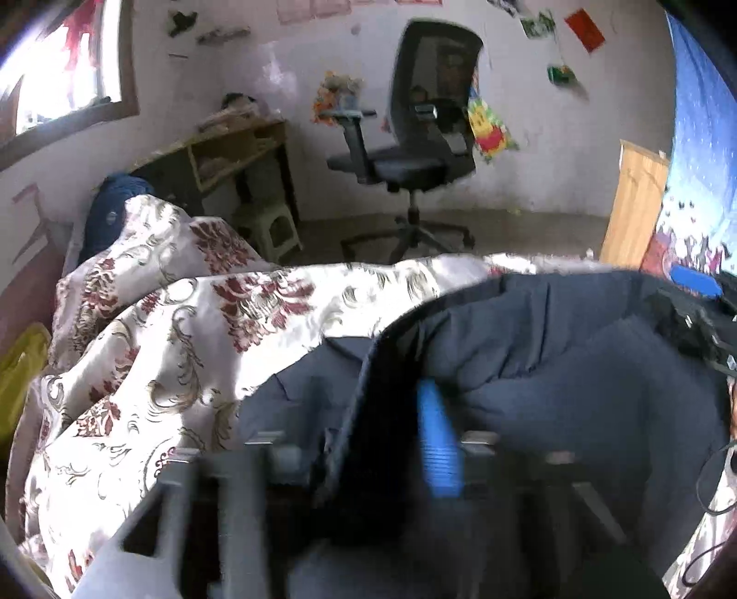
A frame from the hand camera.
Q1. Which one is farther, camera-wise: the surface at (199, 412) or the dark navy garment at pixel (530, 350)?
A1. surface at (199, 412)

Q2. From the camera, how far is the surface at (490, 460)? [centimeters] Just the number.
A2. 6.3

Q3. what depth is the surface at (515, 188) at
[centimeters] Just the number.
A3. 165.8

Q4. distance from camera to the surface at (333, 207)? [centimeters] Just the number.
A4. 175.8

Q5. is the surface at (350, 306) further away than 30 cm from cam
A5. Yes

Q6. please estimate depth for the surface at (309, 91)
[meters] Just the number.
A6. 1.258

